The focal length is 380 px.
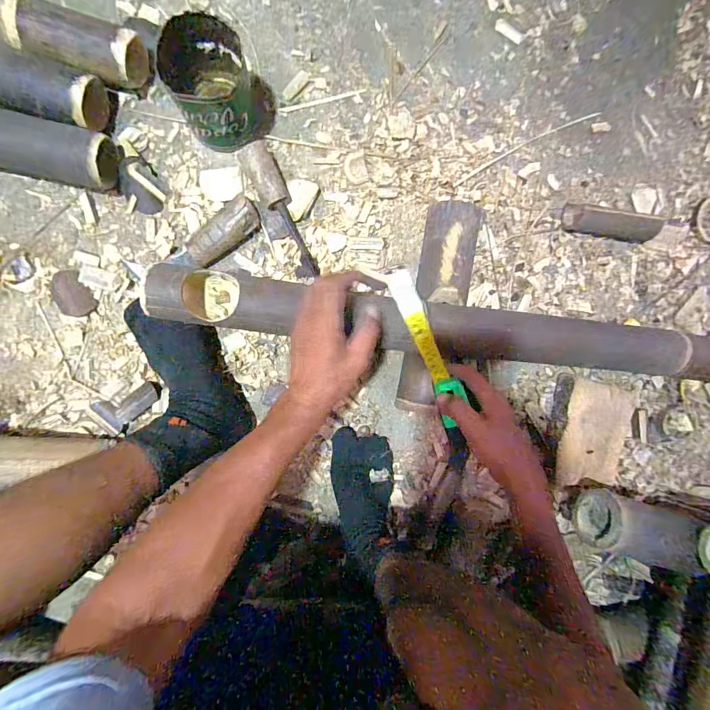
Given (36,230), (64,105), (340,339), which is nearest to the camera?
(340,339)

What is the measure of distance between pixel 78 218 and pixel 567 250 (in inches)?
28.74

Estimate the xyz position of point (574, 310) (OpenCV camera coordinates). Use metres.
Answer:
(0.354, -0.072, 0.621)

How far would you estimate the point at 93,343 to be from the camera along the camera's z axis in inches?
21.86

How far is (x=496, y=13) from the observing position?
0.576 meters

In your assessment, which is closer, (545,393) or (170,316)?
(170,316)

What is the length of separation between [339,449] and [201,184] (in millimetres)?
440

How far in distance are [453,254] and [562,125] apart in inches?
11.54

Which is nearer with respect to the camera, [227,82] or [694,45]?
[227,82]

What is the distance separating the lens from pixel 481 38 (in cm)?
57.6

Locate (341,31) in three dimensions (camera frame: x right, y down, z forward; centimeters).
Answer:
(-2.0, -46.7, 55.5)

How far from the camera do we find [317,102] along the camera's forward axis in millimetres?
556

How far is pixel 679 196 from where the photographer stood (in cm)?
62.4

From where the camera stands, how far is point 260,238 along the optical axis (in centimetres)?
56.5

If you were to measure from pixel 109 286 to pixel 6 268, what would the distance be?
13.5 cm

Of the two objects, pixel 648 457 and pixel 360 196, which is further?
pixel 648 457

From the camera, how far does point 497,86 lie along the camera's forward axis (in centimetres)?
58.5

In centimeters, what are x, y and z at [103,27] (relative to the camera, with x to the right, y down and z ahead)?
(-31.2, -40.6, 47.8)

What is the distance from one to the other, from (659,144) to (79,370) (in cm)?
95.8

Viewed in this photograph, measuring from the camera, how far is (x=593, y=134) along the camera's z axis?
60.7 cm

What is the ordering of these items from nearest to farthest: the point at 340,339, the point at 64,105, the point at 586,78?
the point at 340,339 → the point at 64,105 → the point at 586,78

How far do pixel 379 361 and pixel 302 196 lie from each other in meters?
0.271

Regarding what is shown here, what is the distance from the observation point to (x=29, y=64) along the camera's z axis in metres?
0.463
